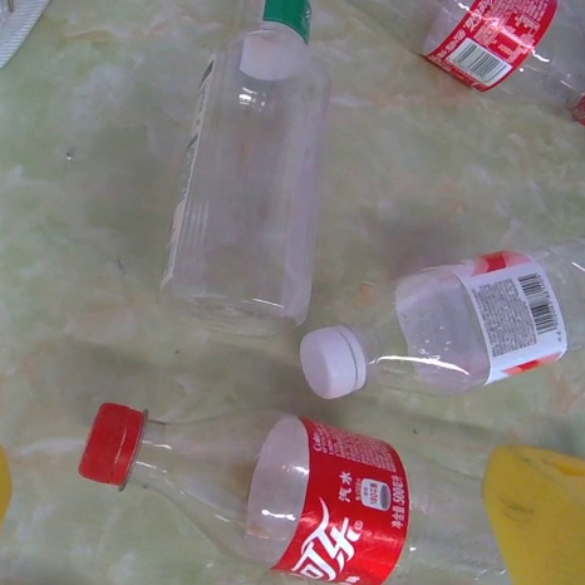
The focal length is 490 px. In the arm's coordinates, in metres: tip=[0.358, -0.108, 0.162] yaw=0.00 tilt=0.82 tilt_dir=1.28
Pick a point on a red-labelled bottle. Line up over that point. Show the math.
Red-labelled bottle: at (296, 496)
Where the gripper would land: (163, 426)
Offset right in the picture ≈ 0.048 m
Offset up in the picture ≈ -0.025 m
Picture right, in the arm's axes = (cos(yaw), sin(yaw)) = (cos(0.00), sin(0.00)) = (1.000, 0.000)
Picture up, in the arm's axes = (-sin(yaw), cos(yaw)) = (0.000, 1.000)
Move = offset right × picture right + offset up × picture up = 0.048 × (1.000, 0.000) + (-0.025) × (0.000, 1.000) = (0.048, -0.025) m
Target = tip + move = (0.358, -0.108) + (0.048, -0.025) = (0.406, -0.133) m
Length of the move = √(0.048² + (-0.025)²) = 0.054 m
Already lined up (within 0.02 m)? 0.054 ≥ 0.02, so no
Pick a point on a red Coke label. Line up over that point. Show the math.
Red Coke label: at (349, 537)
Where the gripper would land: (163, 426)
Offset right in the picture ≈ 0.069 m
Offset up in the picture ≈ -0.040 m
Picture right, in the arm's axes = (cos(yaw), sin(yaw)) = (cos(0.00), sin(0.00)) = (1.000, 0.000)
Picture up, in the arm's axes = (-sin(yaw), cos(yaw)) = (0.000, 1.000)
Move = offset right × picture right + offset up × picture up = 0.069 × (1.000, 0.000) + (-0.040) × (0.000, 1.000) = (0.069, -0.040) m
Target = tip + move = (0.358, -0.108) + (0.069, -0.040) = (0.427, -0.148) m
Length of the move = √(0.069² + (-0.040)²) = 0.080 m
Already lined up (within 0.02 m)? 0.080 ≥ 0.02, so no
